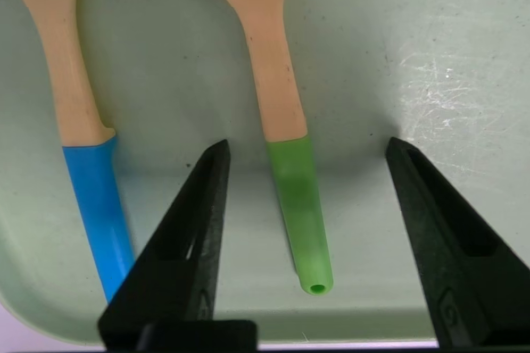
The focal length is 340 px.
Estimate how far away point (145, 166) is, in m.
0.125
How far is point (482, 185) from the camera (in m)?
0.121
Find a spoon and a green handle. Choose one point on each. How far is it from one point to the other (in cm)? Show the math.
Spoon: at (92, 201), depth ~ 11.4 cm
Green handle: at (298, 212), depth ~ 11.7 cm
Gap in the image plane ~ 6.9 cm
Depth gap = 11.7 - 11.4 = 0.3 cm
Straight-line distance = sqrt(gap in the image plane**2 + depth gap**2) = sqrt(6.9**2 + 0.3**2) = 6.9 cm
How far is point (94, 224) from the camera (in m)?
0.118
